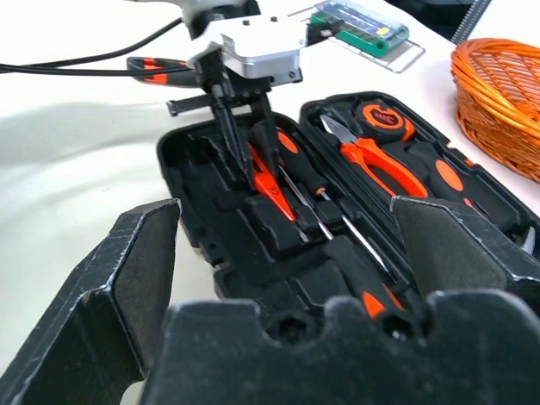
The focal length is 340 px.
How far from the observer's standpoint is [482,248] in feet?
0.21

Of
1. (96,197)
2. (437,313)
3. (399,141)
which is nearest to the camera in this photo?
(437,313)

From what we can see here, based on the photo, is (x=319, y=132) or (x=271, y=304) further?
(x=319, y=132)

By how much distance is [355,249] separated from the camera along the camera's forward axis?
25.7cm

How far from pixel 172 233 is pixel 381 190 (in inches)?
9.06

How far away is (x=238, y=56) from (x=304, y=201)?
127 millimetres

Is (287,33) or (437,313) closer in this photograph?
(437,313)

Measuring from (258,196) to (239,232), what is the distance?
3.4 cm

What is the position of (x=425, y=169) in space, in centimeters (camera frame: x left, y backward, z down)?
(-14.7, -32.5, -3.2)

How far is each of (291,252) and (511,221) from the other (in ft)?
0.67

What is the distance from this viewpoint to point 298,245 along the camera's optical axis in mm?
250

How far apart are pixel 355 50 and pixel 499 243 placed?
55.6cm

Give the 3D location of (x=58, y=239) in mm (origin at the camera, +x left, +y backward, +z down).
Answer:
(149, -236, 26)

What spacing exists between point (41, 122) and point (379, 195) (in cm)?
31.1

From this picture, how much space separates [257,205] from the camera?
26.3cm

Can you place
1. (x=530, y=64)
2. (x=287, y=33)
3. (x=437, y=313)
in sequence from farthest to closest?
(x=530, y=64), (x=287, y=33), (x=437, y=313)

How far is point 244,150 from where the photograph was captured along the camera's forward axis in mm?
268

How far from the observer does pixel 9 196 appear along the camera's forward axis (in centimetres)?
25.0

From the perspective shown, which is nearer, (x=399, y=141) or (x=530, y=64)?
(x=399, y=141)

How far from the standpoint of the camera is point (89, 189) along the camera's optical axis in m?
0.27

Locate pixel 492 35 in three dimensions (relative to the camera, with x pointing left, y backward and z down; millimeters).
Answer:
(-429, -654, -322)

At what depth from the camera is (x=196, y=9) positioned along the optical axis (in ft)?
0.76

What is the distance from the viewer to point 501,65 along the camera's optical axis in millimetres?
458
